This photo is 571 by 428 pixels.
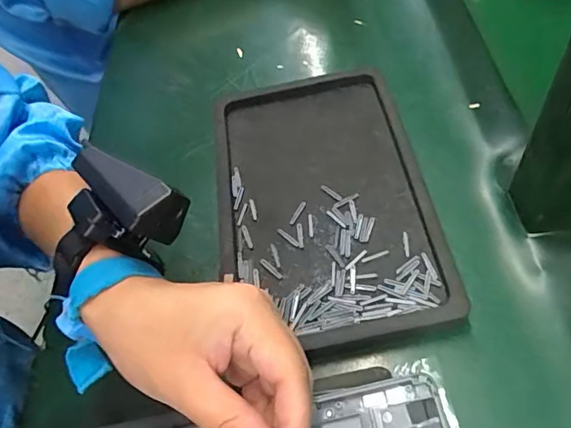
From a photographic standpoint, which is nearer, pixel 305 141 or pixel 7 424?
pixel 7 424

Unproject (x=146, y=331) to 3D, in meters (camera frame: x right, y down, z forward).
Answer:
(-0.064, 0.054, 0.224)

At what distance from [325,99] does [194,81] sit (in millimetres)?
141

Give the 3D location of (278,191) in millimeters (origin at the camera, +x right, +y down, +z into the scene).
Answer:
(-5, -18, 368)

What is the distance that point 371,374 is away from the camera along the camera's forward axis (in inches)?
9.70

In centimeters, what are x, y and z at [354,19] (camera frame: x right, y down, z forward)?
(7.6, -21.2, 50.1)

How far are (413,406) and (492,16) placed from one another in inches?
17.18

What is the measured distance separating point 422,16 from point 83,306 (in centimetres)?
42.1

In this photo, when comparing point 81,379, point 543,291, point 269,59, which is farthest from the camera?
point 269,59

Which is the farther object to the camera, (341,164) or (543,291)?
(341,164)

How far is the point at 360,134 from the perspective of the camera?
0.387 m

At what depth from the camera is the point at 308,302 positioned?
307 millimetres

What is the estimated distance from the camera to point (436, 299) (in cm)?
29.4

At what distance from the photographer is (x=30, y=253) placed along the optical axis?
1.117 feet

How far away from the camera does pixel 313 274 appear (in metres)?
0.322

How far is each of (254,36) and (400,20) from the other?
0.158m

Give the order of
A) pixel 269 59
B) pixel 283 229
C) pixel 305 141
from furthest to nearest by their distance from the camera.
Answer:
pixel 269 59 → pixel 305 141 → pixel 283 229

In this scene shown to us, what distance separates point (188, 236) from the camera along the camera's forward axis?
37.8 centimetres

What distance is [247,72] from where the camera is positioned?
473 millimetres

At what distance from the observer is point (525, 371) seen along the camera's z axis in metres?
0.271

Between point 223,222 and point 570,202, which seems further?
point 223,222

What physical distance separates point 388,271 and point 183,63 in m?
0.317

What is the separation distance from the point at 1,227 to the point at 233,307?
0.626ft
